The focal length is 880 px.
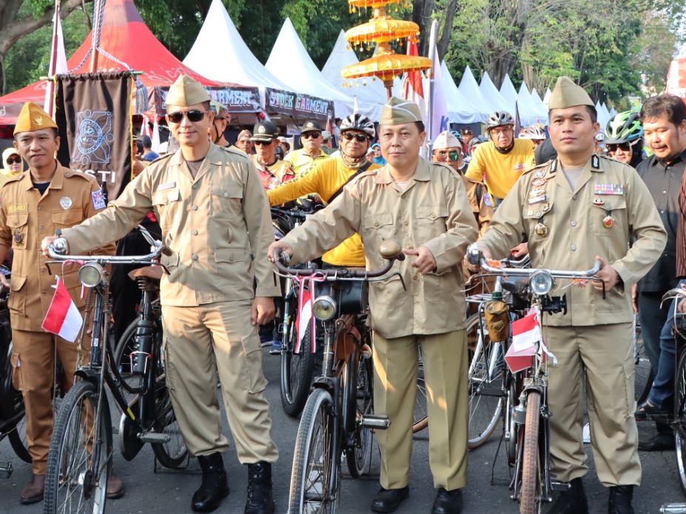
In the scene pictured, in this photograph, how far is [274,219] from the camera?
8.32 metres

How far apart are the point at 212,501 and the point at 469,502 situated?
1.32 metres

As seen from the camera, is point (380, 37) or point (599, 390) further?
point (380, 37)

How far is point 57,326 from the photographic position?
3.93 meters

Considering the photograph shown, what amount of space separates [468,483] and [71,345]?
89.0 inches

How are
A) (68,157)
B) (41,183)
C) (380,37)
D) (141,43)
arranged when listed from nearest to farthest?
(41,183)
(68,157)
(380,37)
(141,43)

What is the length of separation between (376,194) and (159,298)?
56.8 inches

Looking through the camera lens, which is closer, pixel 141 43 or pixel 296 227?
pixel 296 227

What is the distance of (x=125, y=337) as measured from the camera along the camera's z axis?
17.3 feet

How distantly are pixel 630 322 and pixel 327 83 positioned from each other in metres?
18.2

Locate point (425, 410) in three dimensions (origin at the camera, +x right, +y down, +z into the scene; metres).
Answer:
(0.56, 1.03, 5.92)

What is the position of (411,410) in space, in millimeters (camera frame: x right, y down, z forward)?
(337, 758, 4363)

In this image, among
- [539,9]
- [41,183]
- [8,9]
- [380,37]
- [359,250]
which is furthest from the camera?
[539,9]

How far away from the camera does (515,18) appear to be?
3207cm

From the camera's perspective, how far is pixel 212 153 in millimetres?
4448

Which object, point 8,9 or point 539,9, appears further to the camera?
point 539,9

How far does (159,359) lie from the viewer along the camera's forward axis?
4983 mm

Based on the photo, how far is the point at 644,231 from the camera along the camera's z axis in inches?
154

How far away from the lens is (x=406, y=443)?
4.36 m

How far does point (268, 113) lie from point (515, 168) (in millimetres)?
10012

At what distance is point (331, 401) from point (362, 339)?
772mm

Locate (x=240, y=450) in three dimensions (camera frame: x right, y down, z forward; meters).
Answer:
(-0.50, 0.94, 4.30)

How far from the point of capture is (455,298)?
4.30 metres
